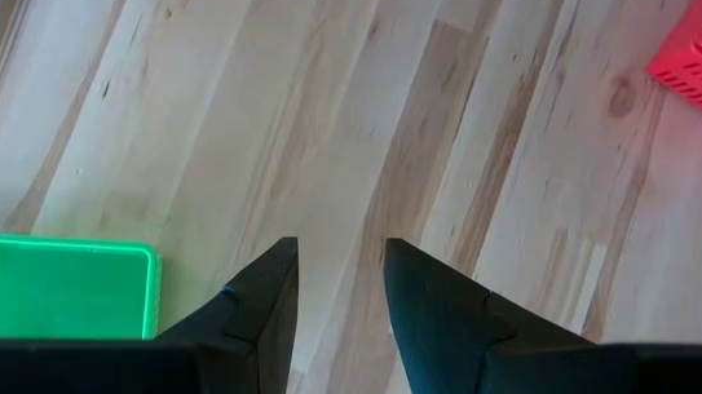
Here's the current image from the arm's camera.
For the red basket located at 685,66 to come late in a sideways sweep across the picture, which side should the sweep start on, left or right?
left

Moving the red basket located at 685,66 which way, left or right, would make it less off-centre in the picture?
left

